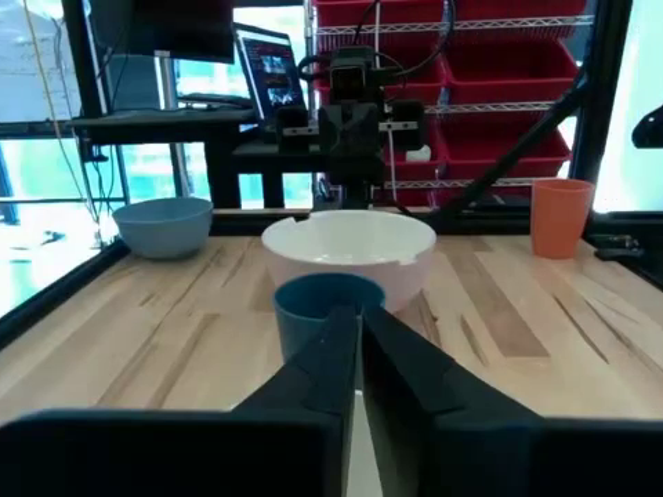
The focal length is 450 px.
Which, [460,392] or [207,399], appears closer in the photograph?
[460,392]

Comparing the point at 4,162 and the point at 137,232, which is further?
the point at 4,162

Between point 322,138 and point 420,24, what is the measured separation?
5.921ft

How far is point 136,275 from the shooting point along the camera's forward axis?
62.3 cm

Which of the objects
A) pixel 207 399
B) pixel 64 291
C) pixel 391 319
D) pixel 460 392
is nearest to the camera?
pixel 460 392

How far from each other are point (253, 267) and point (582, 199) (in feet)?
1.52

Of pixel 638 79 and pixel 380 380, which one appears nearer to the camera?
pixel 380 380

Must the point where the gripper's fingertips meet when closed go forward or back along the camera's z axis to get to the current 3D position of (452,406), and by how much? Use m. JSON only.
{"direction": "back", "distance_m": 0.050}

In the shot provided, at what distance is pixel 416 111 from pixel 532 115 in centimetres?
194.0

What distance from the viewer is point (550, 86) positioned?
215.9 centimetres

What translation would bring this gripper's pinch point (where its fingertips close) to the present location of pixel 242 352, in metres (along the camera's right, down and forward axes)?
(-0.093, 0.082, 0.325)

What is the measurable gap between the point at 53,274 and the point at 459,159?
2.58 meters

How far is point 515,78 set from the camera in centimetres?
227.9

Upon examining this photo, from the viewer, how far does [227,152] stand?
1094mm

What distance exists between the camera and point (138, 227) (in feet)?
2.04

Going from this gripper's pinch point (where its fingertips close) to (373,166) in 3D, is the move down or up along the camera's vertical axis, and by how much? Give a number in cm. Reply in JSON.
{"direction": "up", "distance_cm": 14.7}

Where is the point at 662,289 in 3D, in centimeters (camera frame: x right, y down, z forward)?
(40.3, 5.0, 55.8)

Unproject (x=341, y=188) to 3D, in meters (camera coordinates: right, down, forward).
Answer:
(0.017, -0.103, 0.771)

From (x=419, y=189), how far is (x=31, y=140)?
2871mm

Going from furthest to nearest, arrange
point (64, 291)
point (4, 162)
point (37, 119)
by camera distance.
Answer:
point (4, 162), point (37, 119), point (64, 291)

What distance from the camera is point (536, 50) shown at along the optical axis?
2.29 m

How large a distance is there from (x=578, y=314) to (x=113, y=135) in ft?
3.55

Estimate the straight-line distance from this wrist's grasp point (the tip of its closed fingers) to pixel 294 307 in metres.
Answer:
0.24

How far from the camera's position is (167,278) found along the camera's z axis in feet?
2.00

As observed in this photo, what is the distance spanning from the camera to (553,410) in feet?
1.16

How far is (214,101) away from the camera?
126.1 centimetres

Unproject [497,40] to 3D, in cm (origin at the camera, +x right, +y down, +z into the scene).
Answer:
(81.2, -101.7, 222.1)
